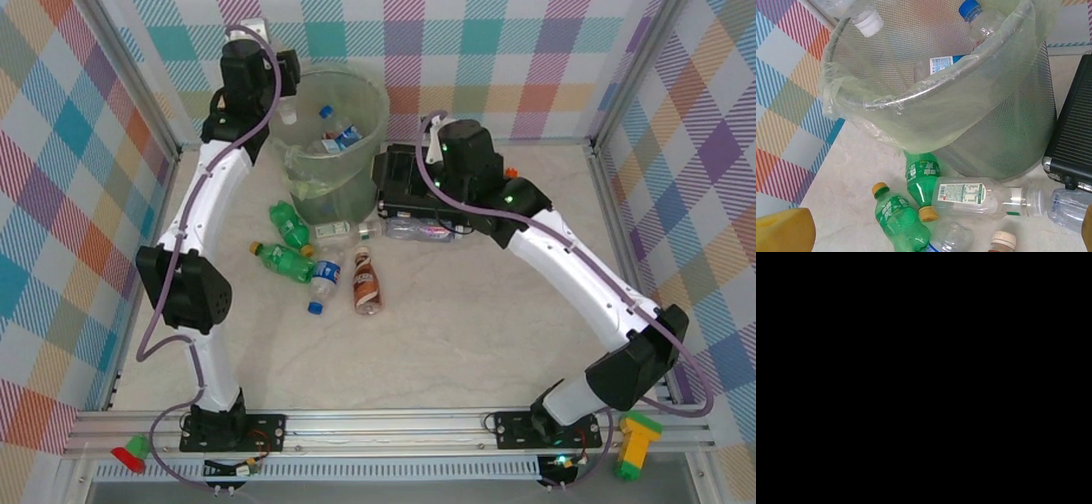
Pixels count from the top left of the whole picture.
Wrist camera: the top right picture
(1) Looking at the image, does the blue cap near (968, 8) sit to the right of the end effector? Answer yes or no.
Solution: yes
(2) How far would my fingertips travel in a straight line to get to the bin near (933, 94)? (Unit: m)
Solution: 0.138 m
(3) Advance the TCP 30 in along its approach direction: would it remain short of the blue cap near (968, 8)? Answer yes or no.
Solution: no
